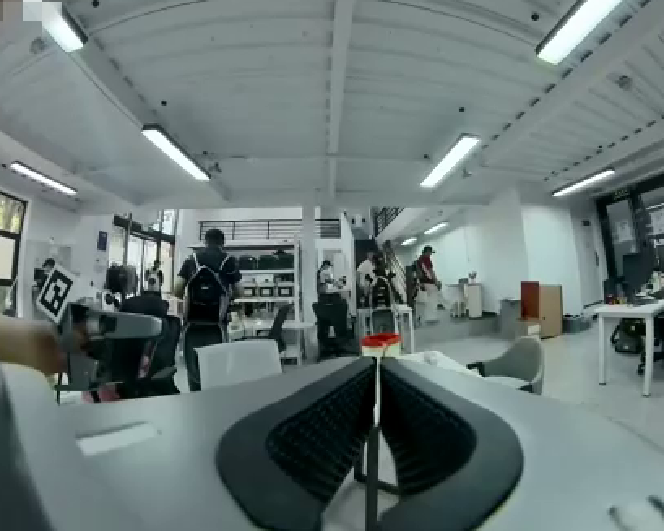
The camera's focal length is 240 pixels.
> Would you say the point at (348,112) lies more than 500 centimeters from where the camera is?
No
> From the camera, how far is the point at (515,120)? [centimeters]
Around 197.4 centimeters
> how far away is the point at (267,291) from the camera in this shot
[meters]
Around 3.959 meters
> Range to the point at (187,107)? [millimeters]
Around 2080 millimeters
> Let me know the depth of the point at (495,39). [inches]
Around 43.4 inches
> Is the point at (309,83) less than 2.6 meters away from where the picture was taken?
Yes
